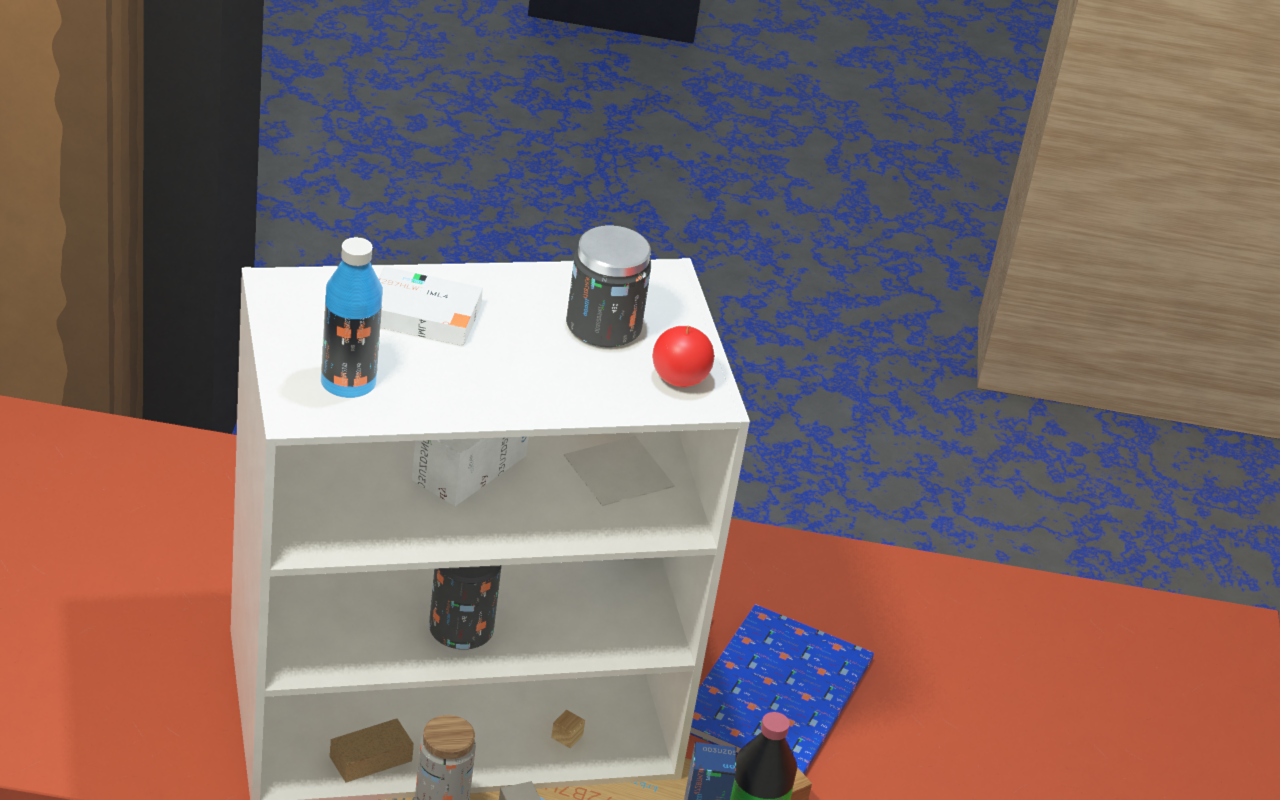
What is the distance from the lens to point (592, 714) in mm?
3091

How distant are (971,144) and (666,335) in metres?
2.877

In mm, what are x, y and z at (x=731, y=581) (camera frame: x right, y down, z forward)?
(118, 235, 3324)

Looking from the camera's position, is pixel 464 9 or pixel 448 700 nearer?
pixel 448 700

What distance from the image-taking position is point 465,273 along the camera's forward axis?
2.844 metres

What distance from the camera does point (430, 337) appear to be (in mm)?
2742

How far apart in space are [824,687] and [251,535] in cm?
78.0

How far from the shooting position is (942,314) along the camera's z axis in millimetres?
4966

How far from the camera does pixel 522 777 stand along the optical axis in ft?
9.836

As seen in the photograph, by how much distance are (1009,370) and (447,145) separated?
49.46 inches

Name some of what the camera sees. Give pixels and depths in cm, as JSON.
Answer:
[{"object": "jar", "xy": [609, 286], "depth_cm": 271.2}, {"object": "book", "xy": [779, 682], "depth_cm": 317.1}]

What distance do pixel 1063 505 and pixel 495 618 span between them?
6.098ft

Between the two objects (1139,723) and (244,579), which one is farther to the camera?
(1139,723)

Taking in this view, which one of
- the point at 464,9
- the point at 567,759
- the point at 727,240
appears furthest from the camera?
the point at 464,9

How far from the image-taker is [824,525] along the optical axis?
4.435 meters

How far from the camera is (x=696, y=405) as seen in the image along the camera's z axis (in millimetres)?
2711

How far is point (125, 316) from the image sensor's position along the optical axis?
3973 millimetres

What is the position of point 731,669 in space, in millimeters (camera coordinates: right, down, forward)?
(113, 333, 3179)
